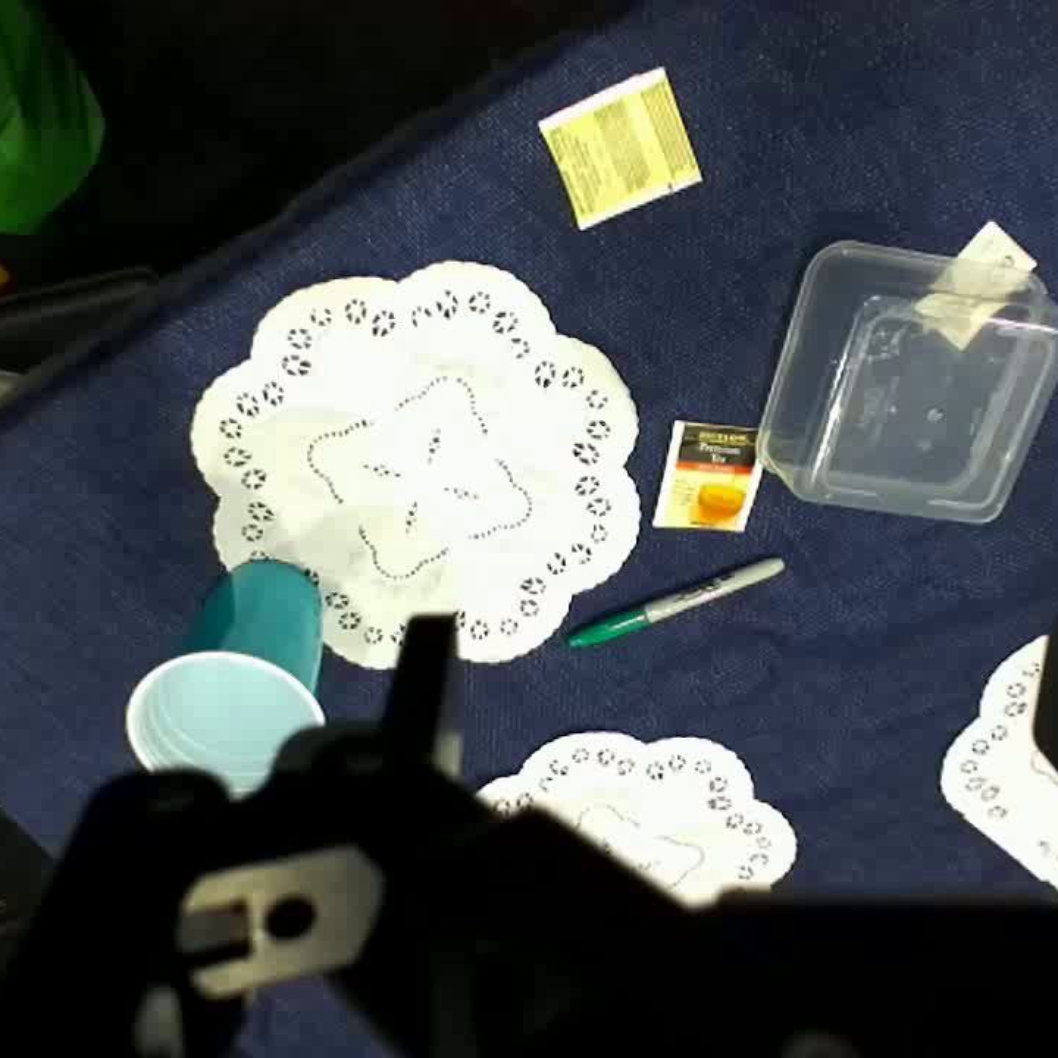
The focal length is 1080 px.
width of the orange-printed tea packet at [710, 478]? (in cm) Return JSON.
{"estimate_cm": 5.5}
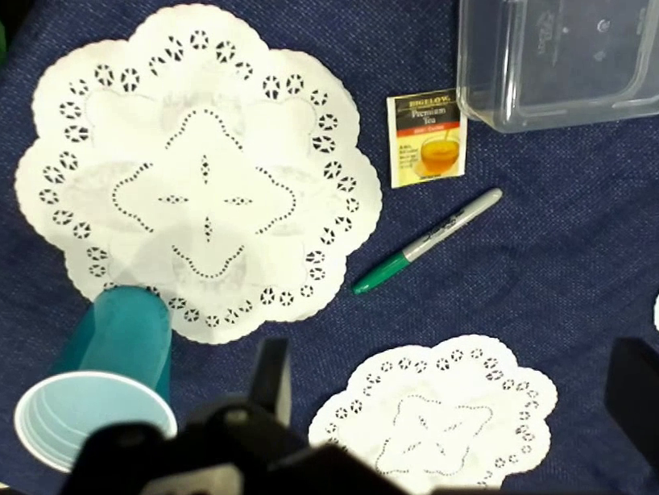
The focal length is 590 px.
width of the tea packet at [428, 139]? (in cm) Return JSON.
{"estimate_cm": 5.6}
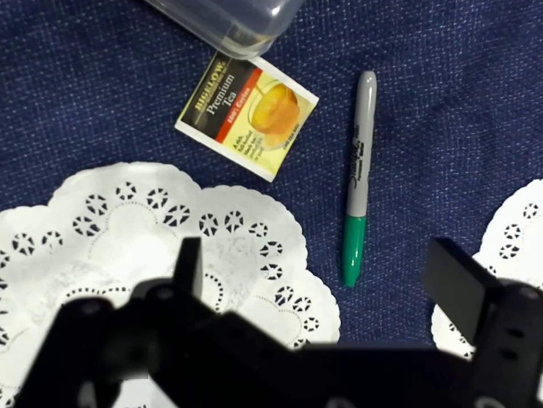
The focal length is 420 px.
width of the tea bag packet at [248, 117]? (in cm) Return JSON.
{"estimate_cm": 6.1}
